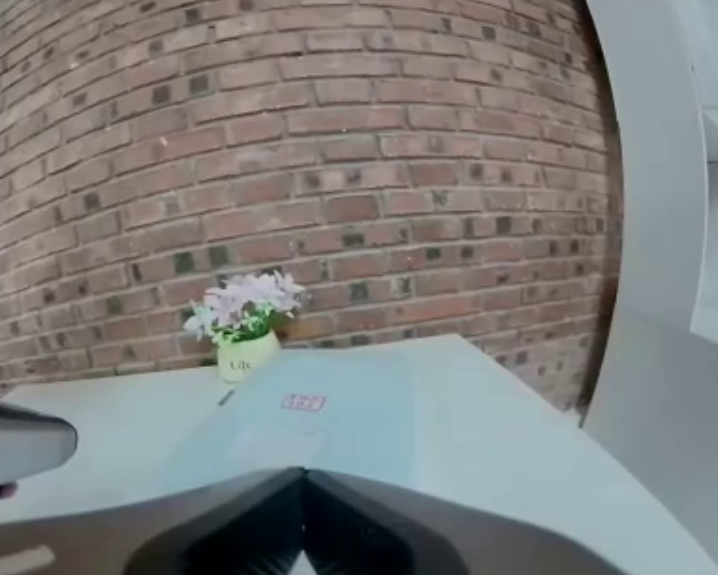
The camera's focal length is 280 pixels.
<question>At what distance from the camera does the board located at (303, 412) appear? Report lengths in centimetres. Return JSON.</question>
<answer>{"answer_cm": 28.4}</answer>
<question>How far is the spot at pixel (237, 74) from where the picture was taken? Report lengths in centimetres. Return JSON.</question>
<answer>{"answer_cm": 46.0}</answer>
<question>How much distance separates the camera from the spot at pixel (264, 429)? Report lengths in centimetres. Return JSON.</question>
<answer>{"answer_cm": 25.5}</answer>
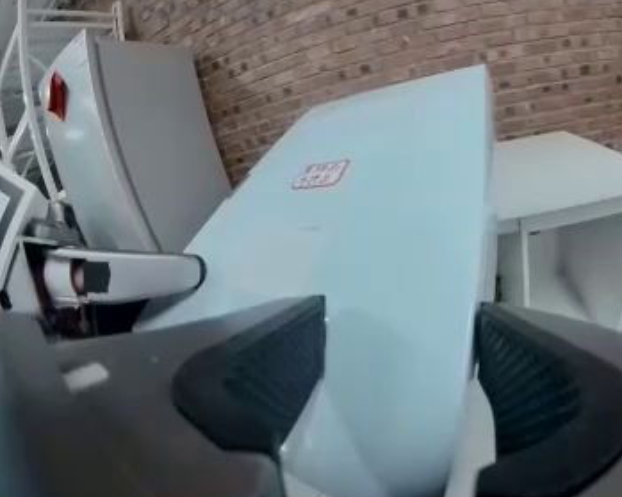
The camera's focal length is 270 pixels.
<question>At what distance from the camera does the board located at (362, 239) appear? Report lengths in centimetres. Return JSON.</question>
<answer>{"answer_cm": 12.7}</answer>
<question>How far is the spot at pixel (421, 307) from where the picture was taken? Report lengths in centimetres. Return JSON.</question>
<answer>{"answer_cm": 10.1}</answer>
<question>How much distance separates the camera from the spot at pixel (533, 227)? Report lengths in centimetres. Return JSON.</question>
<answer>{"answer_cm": 41.2}</answer>
